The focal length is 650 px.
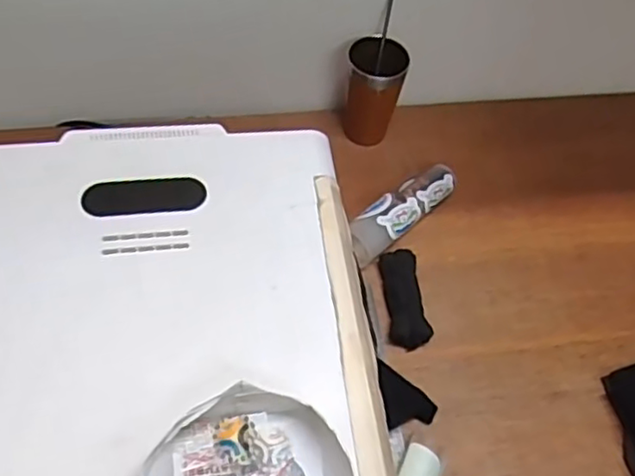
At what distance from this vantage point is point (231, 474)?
0.527 meters

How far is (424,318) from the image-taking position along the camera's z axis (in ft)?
2.640

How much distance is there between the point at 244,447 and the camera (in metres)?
0.542

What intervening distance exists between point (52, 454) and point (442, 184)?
0.575 meters

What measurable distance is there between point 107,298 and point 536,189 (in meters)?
0.626

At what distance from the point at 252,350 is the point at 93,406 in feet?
0.471

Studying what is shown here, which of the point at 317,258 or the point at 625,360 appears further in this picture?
the point at 625,360

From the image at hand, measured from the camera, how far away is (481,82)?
1296 millimetres

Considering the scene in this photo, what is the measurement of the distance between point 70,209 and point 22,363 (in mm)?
162

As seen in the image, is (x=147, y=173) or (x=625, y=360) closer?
(x=147, y=173)

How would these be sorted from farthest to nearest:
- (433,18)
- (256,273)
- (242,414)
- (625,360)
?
(433,18) > (625,360) > (256,273) > (242,414)

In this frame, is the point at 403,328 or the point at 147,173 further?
the point at 403,328

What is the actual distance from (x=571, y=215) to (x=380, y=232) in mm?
300

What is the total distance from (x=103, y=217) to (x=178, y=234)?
79 mm

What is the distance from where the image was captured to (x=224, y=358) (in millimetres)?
603

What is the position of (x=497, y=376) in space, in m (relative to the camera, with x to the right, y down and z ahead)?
(0.221, 0.170, 0.789)

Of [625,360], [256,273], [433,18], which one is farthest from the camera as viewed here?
[433,18]

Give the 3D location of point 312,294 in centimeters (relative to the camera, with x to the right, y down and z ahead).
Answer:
(-0.4, 5.5, 63.1)

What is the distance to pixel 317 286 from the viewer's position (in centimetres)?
63.6

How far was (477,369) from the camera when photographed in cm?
79.3

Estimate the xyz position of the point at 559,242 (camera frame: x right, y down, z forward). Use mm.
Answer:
(338, 7, 894)

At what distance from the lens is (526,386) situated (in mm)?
779

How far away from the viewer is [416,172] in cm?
92.6
